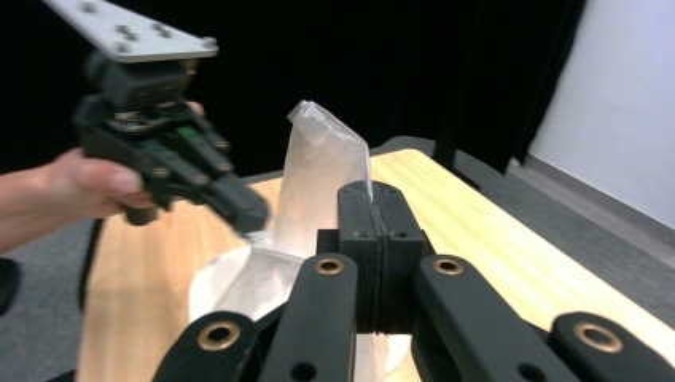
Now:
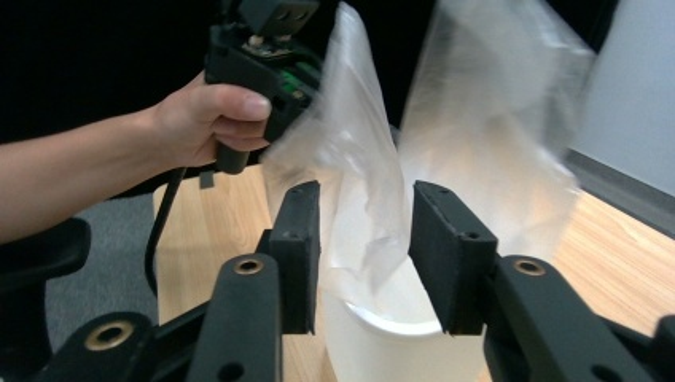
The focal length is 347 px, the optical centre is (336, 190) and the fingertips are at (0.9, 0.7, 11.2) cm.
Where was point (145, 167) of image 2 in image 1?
[52, 220]
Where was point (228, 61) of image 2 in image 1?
[95, 138]
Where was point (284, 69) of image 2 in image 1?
[159, 138]
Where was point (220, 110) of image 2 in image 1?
[90, 185]
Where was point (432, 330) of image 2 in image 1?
out of view
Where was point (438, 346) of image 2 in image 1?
out of view
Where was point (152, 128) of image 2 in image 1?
[45, 189]
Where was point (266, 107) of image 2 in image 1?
[136, 182]
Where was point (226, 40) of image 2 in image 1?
[93, 117]
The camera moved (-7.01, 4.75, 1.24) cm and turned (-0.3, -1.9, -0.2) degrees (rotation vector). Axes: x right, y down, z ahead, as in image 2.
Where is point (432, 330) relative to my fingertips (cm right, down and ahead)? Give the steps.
In image 1: out of view, so can't triangulate
Estimated depth ≈ 16.1 cm
Right of the camera = (x − centre x) × depth ÷ focal length = (432 − 336) × 16.1 ÷ 347 = 4.5 cm
Down from the camera = (y − centre y) × depth ÷ focal length = (330 − 190) × 16.1 ÷ 347 = 6.5 cm
Offset = (right, down, depth) − fingertips = (4.5, 6.5, 16.1) − (0.9, 0.7, 11.2) = (3.6, 5.8, 4.9) cm
Is that point where the fingertips would close? no
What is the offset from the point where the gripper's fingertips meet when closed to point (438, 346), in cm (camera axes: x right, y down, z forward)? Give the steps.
In image 1: out of view, so can't triangulate
Estimated depth ≈ 16.7 cm
Right of the camera = (x − centre x) × depth ÷ focal length = (438 − 336) × 16.7 ÷ 347 = 4.9 cm
Down from the camera = (y − centre y) × depth ÷ focal length = (346 − 190) × 16.7 ÷ 347 = 7.5 cm
Offset = (right, down, depth) − fingertips = (4.9, 7.5, 16.7) − (0.9, 0.7, 11.2) = (4.0, 6.8, 5.5) cm
Is that point where the fingertips would close? no
